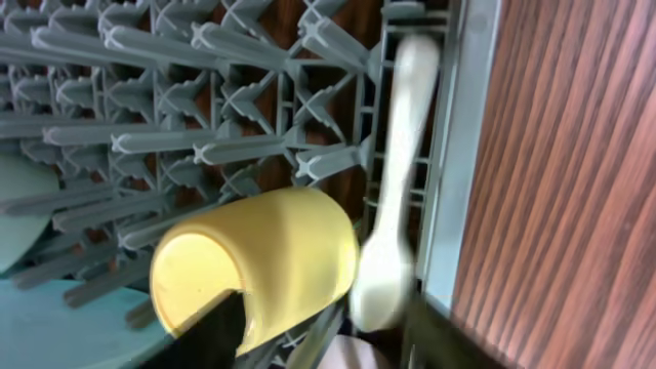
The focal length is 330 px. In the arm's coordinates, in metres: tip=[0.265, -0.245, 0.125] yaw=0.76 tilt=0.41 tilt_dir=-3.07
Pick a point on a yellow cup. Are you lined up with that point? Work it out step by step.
Yellow cup: at (278, 257)
Spot straight below the gripper: (382, 215)
Error right in the picture ≈ -0.029 m
Error up in the picture ≈ 0.000 m
Picture right, in the arm's axes = (cos(yaw), sin(yaw)) = (cos(0.76), sin(0.76)) = (0.725, 0.689)
Picture up, in the arm's axes = (-sin(yaw), cos(yaw)) = (-0.689, 0.725)
Move = error right × picture right + error up × picture up = -0.029 × (0.725, 0.689) + 0.000 × (-0.689, 0.725) = (-0.021, -0.020) m
Target = tip + move = (0.265, -0.245) + (-0.021, -0.020) = (0.244, -0.265) m
Length of the move = √((-0.021)² + (-0.020)²) = 0.029 m
Lined up (within 0.02 m)? 0.029 ≥ 0.02, so no
